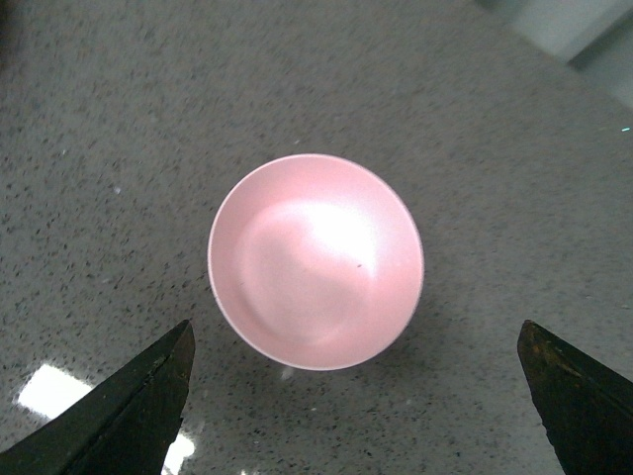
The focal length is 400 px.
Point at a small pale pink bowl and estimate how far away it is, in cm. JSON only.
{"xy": [317, 259], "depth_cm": 26.4}
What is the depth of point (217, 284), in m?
0.21
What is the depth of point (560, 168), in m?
0.34
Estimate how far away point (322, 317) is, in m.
0.25
